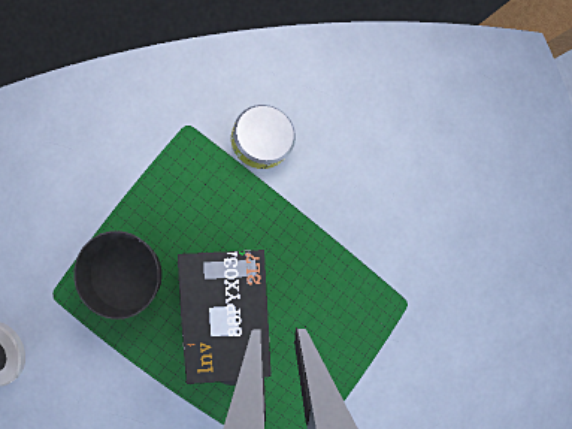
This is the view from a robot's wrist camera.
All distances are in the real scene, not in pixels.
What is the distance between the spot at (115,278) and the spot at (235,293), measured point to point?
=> 9.7 in
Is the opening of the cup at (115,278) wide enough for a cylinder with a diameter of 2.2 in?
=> yes
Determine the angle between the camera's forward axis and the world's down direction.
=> 17°
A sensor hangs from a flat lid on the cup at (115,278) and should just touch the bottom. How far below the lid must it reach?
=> 2.8 in
